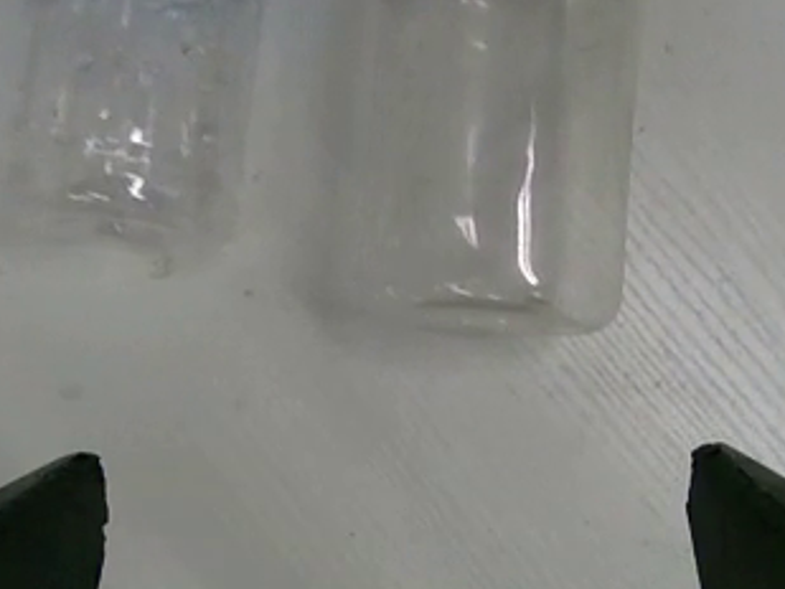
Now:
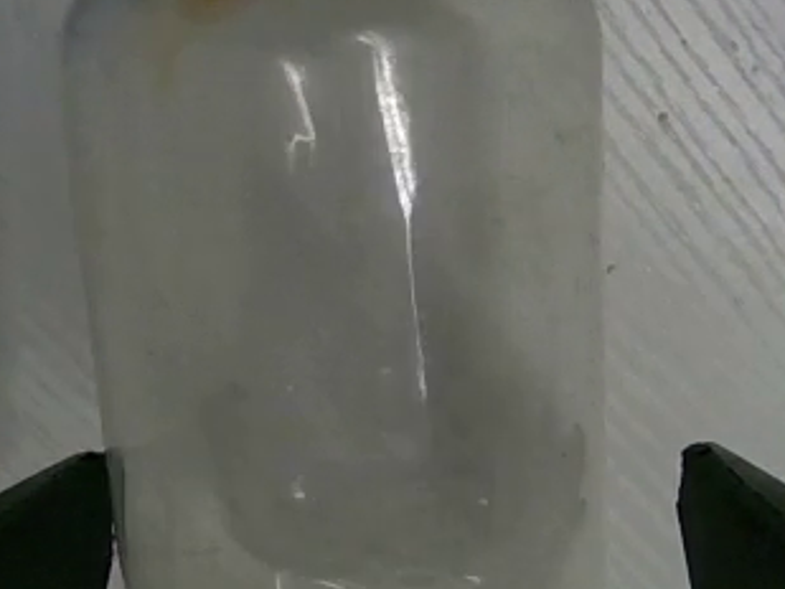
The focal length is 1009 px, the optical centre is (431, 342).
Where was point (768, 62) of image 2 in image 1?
[724, 27]
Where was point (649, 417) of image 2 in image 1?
[663, 224]
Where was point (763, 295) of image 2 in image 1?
[727, 156]
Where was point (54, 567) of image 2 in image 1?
on the gripper
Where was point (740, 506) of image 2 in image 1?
on the gripper
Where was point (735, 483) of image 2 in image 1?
on the gripper
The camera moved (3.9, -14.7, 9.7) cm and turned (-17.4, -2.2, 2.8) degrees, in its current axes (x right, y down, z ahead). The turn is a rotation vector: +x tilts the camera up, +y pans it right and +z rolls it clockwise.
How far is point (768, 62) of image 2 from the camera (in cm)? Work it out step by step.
Match in image 1: (724, 27)
Lens distortion: small
Corrected for the turn = (724, 27) rotated by (17.4, 2.2, -2.8) degrees = (792, -384)
Shift in y = -384 - 62 = -446 px
Pixels from centre = -384 - 342 = -726 px
Depth = (focal length * move down - pixels from centre * move ahead) / shift = (1009 * (-14.7) - (-726) * 9.7) / (-446) = (-14832.3 - (-7042.2)) / (-446) = -7790.1 / (-446) = 17.5 cm
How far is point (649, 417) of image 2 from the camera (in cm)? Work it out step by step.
Match in image 1: (663, 224)
Lens distortion: small
Corrected for the turn = (663, 224) rotated by (17.4, 2.2, -2.8) degrees = (713, -126)
Shift in y = -126 - 417 = -543 px
Pixels from centre = -126 - 342 = -468 px
Depth = (focal length * move down - pixels from centre * move ahead) / shift = (1009 * (-14.7) - (-468) * 9.7) / (-543) = (-14832.3 - (-4539.6)) / (-543) = -10292.7 / (-543) = 19.0 cm
